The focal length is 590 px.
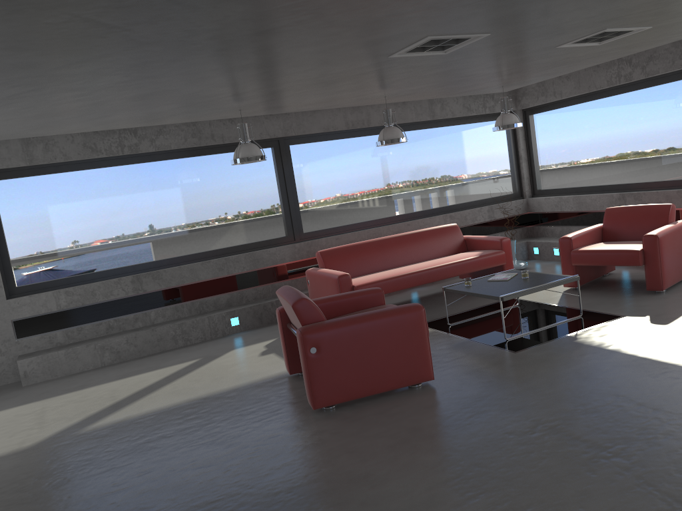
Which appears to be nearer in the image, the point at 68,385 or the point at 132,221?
the point at 68,385

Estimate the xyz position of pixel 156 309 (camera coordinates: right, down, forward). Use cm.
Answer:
(-236, 69, 755)

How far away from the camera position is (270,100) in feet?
19.7

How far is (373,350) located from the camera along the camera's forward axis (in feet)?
15.1

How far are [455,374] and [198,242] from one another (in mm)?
4279

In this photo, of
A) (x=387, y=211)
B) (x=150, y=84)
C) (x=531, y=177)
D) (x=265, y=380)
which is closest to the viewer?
(x=150, y=84)

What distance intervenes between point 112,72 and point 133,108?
4.73ft

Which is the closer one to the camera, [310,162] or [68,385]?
[68,385]

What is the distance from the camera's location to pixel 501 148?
9.98m

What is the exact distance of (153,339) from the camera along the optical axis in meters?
7.24

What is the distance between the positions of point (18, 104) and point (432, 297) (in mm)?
5432

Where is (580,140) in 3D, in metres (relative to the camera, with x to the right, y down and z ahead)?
(3.68, -1.77, 9.08)

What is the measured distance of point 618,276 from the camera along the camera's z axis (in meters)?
7.56

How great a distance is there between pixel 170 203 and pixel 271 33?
465 centimetres

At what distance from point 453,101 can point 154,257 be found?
16.9 feet

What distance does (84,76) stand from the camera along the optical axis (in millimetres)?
3814

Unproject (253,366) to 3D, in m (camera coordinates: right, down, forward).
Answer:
(-0.90, 1.14, 6.07)

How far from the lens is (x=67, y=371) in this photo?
6.85 meters

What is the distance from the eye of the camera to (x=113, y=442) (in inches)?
181

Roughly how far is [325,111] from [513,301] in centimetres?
372

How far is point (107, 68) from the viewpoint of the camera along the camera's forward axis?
12.1 feet

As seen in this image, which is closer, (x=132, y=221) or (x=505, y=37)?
(x=505, y=37)

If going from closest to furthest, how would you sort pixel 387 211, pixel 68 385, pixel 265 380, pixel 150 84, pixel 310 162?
1. pixel 150 84
2. pixel 265 380
3. pixel 68 385
4. pixel 310 162
5. pixel 387 211
